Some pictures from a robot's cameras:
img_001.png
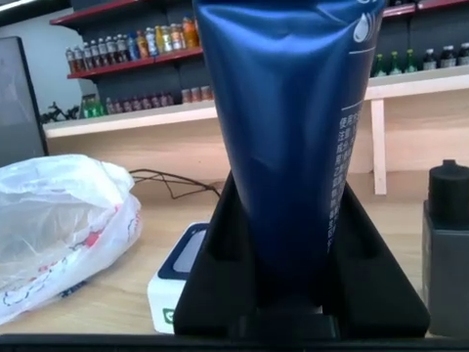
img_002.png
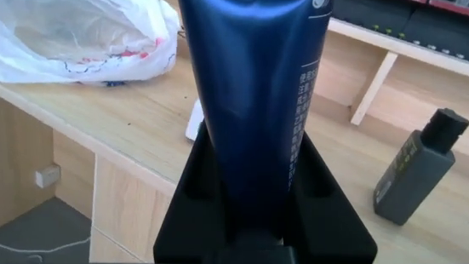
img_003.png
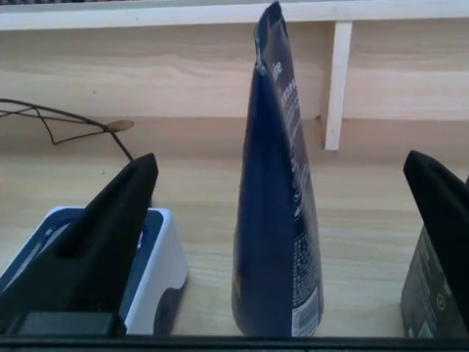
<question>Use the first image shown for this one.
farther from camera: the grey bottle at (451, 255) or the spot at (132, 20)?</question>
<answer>The spot at (132, 20)</answer>
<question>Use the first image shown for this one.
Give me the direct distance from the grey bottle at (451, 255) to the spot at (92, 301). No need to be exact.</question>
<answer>~39 cm</answer>
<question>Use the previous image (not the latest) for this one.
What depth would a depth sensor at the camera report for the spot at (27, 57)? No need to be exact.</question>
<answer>~40 cm</answer>
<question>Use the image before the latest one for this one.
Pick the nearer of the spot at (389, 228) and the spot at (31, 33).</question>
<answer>The spot at (389, 228)</answer>
